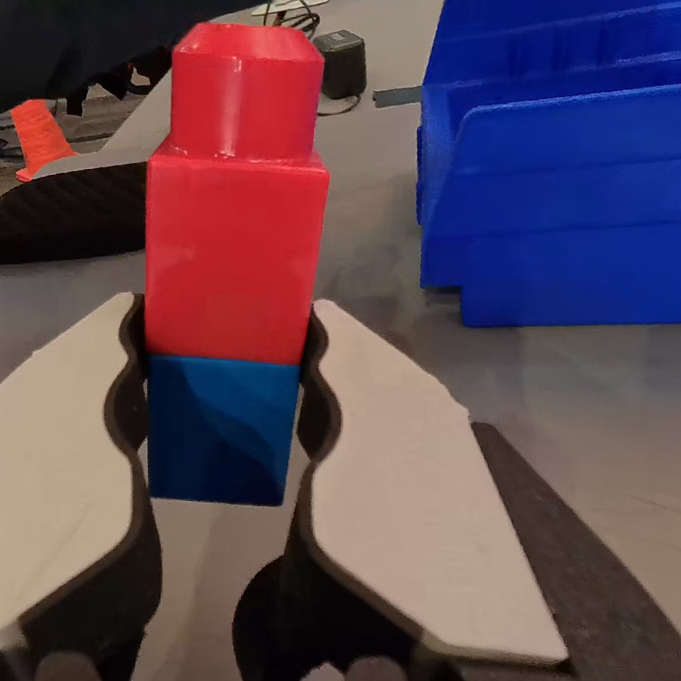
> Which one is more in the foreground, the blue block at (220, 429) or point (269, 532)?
The blue block at (220, 429).
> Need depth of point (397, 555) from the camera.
73 mm.
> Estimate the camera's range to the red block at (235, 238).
104 mm.
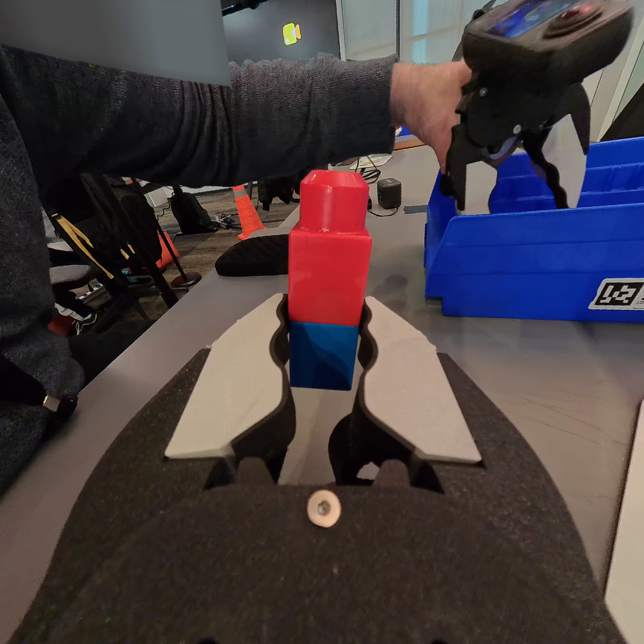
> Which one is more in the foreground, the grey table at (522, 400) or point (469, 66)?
The grey table at (522, 400).
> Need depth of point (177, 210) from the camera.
3159 mm.
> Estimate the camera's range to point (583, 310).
225 mm.
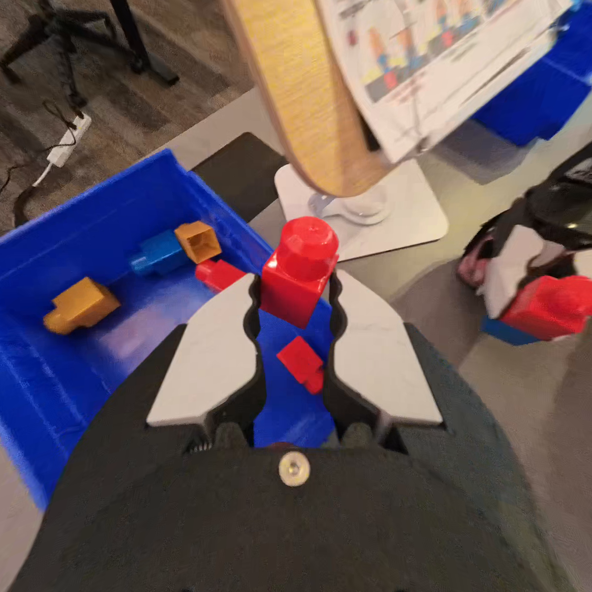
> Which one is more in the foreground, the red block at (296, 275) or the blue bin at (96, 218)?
The red block.
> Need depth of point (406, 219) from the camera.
354 mm.
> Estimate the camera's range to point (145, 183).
239 mm.
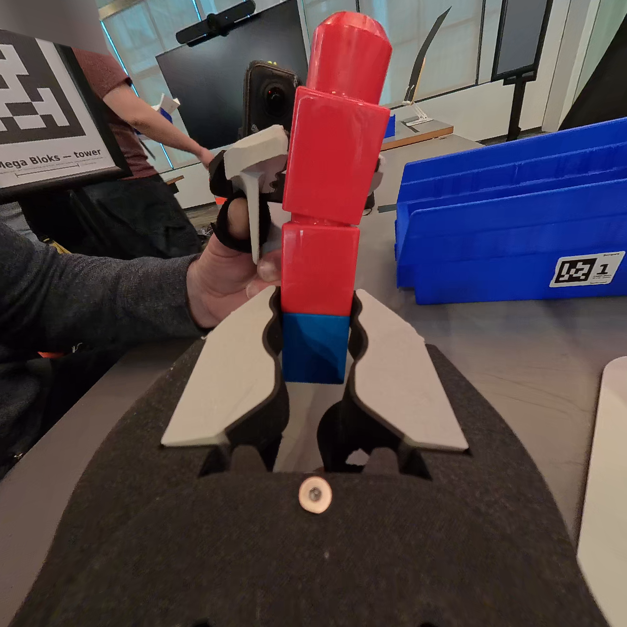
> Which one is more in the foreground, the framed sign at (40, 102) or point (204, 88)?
The framed sign at (40, 102).
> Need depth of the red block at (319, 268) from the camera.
107 mm.
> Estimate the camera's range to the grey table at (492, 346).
215 mm.
